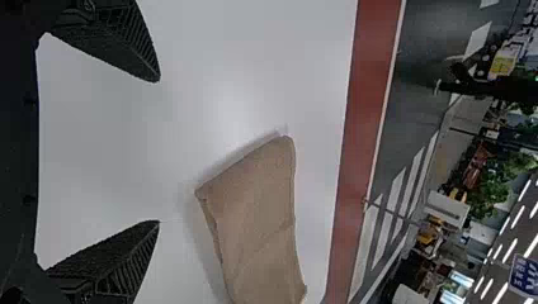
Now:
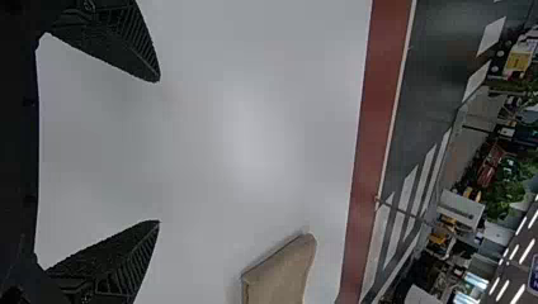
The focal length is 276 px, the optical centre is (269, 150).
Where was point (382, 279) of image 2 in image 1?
[370, 279]
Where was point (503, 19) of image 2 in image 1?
[488, 24]
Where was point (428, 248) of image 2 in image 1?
[415, 248]
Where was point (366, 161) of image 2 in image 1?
[355, 162]
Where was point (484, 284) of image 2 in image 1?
[469, 282]
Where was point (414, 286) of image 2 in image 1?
[402, 286]
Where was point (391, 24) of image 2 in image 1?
[380, 28]
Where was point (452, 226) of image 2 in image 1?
[439, 226]
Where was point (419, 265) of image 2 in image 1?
[407, 264]
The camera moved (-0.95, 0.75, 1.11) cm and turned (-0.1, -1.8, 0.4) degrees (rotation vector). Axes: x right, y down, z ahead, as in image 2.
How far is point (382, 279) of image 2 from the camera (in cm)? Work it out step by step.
Match in image 1: (370, 279)
Lens distortion: small
With the camera's turn undone = (370, 279) rotated by (0.1, 1.8, -0.4) degrees = (381, 279)
Disparity in x = 381 - 382 = -1 px, too small to triangulate
Depth ≈ 540.1 cm
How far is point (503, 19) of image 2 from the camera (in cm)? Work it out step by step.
Match in image 1: (488, 24)
Lens distortion: small
With the camera's turn undone = (488, 24) rotated by (0.1, 1.8, -0.4) degrees = (502, 19)
Disparity in x = 502 - 503 = -1 px, too small to triangulate
Depth ≈ 581.1 cm
